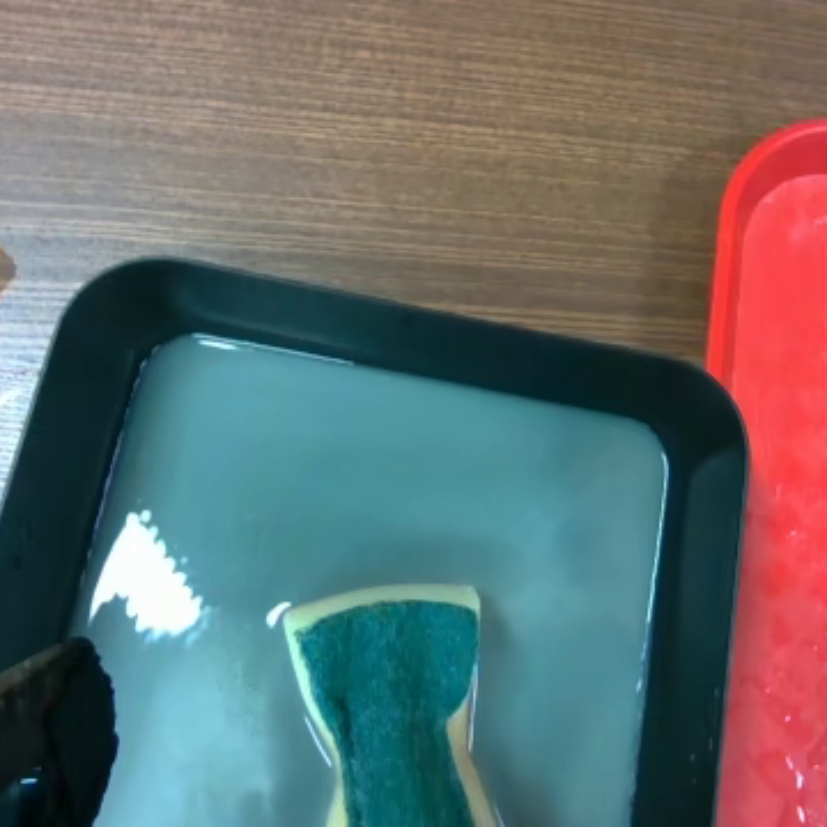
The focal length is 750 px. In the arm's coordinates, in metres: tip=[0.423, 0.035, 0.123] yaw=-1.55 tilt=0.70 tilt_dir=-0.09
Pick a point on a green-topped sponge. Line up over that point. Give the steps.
Green-topped sponge: pixel (396, 699)
Spot straight below the gripper: (443, 635)
Offset right in the picture ≈ -0.012 m
Offset up in the picture ≈ -0.016 m
Picture right, in the arm's axes = (cos(yaw), sin(yaw)) = (cos(-1.55), sin(-1.55)) = (0.021, -1.000)
Picture up, in the arm's axes = (-sin(yaw), cos(yaw)) = (1.000, 0.021)
Move = offset right * picture right + offset up * picture up = -0.012 * (0.021, -1.000) + (-0.016) * (1.000, 0.021) = (-0.016, 0.012) m
New position = tip + move = (0.423, 0.035) + (-0.016, 0.012) = (0.407, 0.047) m
Distance to move = sqrt((-0.016)^2 + 0.012^2) = 0.02000 m
Lined up already (within 0.02 m)? 0.02000 >= 0.02, so no
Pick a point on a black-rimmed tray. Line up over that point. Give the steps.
Black-rimmed tray: pixel (371, 371)
Spot straight below the gripper: (443, 635)
Offset right in the picture ≈ -0.024 m
Offset up in the picture ≈ 0.081 m
Picture right, in the arm's axes = (cos(yaw), sin(yaw)) = (cos(-1.55), sin(-1.55)) = (0.021, -1.000)
Picture up, in the arm's axes = (-sin(yaw), cos(yaw)) = (1.000, 0.021)
Move = offset right * picture right + offset up * picture up = -0.024 * (0.021, -1.000) + 0.081 * (1.000, 0.021) = (0.080, 0.026) m
New position = tip + move = (0.423, 0.035) + (0.080, 0.026) = (0.503, 0.061) m
Distance to move = sqrt(0.080^2 + 0.026^2) = 0.084 m
Lined up already (within 0.02 m)? 0.084 >= 0.02, so no
